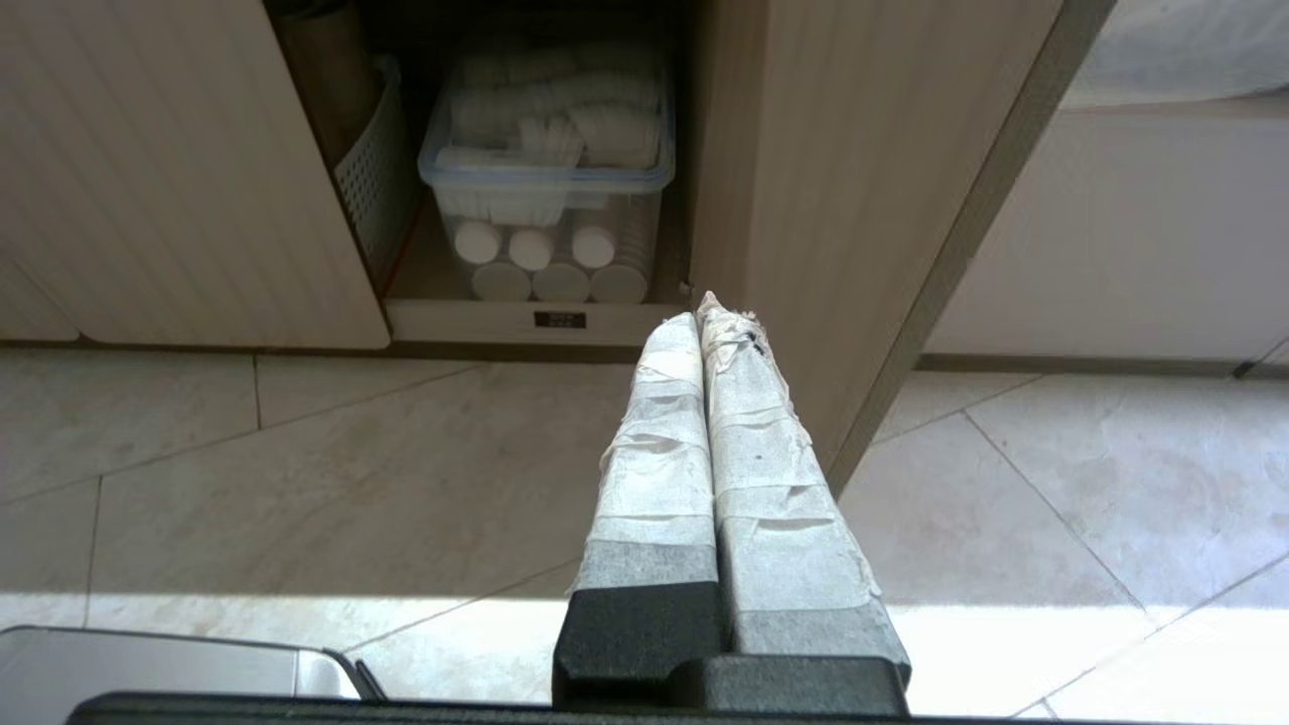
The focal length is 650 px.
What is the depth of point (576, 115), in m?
0.856
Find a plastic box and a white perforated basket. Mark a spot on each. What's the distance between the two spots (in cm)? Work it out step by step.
Plastic box: pixel (548, 225), depth ≈ 82.7 cm
White perforated basket: pixel (378, 179), depth ≈ 90.3 cm
Offset across the image ≈ 26.4 cm
Depth offset = 90.3 - 82.7 = 7.6 cm
Distance = √(offset across the image² + depth offset²) = √(26.4² + 7.6²) = 27.5 cm
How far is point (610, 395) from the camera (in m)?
0.945
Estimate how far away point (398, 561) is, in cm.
76.7
